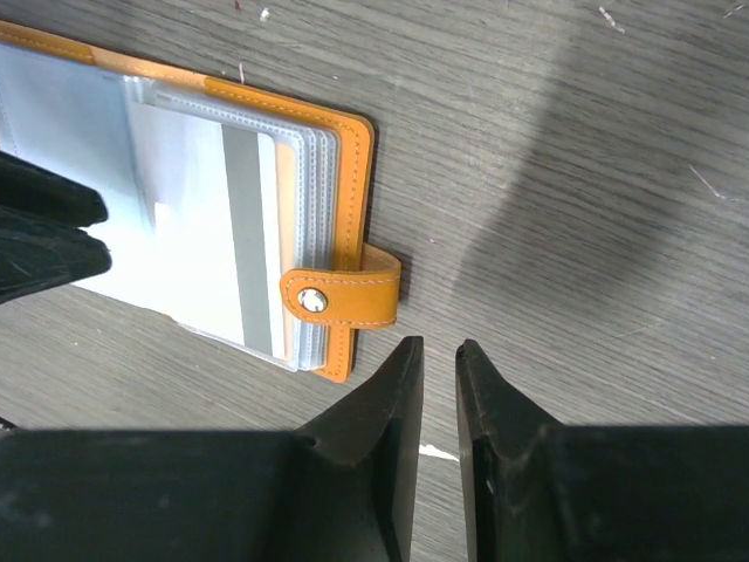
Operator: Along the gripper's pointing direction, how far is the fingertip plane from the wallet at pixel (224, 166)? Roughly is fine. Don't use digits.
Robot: Five centimetres
